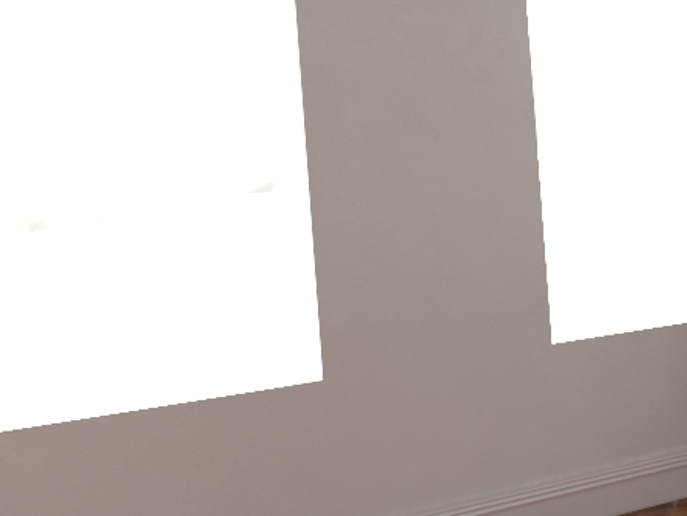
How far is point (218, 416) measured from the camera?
5587 millimetres

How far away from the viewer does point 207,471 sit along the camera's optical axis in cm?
556

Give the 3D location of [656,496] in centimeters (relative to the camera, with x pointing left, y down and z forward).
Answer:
(-157, 119, 685)

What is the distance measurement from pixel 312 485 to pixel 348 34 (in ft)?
6.34

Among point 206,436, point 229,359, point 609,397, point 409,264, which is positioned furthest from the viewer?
point 229,359

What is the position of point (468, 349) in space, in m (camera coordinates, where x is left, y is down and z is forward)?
(-0.57, 0.42, 6.25)

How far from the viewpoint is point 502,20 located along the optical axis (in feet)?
20.9

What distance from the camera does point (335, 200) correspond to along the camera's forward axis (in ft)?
19.3

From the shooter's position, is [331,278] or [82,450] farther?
[331,278]

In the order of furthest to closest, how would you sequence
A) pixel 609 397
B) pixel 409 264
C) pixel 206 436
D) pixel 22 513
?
pixel 609 397
pixel 409 264
pixel 206 436
pixel 22 513

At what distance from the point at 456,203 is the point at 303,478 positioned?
1419 millimetres

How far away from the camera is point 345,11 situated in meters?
5.91

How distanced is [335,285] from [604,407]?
165cm

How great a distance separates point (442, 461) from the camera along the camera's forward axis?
20.2 feet

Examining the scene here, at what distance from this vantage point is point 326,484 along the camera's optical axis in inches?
230

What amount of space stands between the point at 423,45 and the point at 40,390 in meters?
11.9

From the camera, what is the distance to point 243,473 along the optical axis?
18.5ft

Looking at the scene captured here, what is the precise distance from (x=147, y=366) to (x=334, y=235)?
43.3 ft

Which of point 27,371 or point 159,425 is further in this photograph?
point 27,371

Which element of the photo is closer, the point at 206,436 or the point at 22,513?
the point at 22,513

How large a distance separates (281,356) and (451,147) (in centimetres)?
1272

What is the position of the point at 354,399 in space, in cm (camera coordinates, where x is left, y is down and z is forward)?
(-5, 61, 593)

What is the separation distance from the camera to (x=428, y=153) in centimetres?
614
